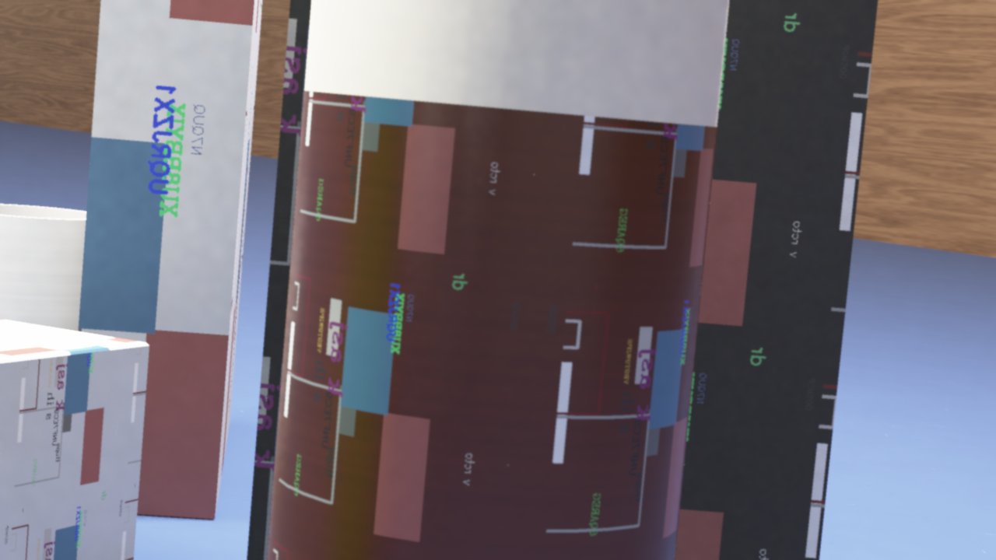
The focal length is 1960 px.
> Who is nearer to the camera, pixel column 820, row 270 or pixel column 168, row 223?
Pixel column 820, row 270, by the look of it.
> Depth of pixel column 173, row 358 from the viewer?
The depth is 27.1 inches.
> Please tell me whether pixel column 295, row 125 or pixel column 858, row 396 is farther from the camera.
Pixel column 858, row 396 is further away.
> Using depth, how far is pixel column 275, row 374 from pixel column 168, row 223?
About 6.7 inches, straight-line.
> Which of pixel column 275, row 374 or pixel column 856, row 267 is the shorter distance from the camera?
Pixel column 275, row 374 is closest.
> How far would I have to move to get from pixel column 295, row 125 to pixel column 858, row 396 in a straight line?
It comes to 28.4 inches.
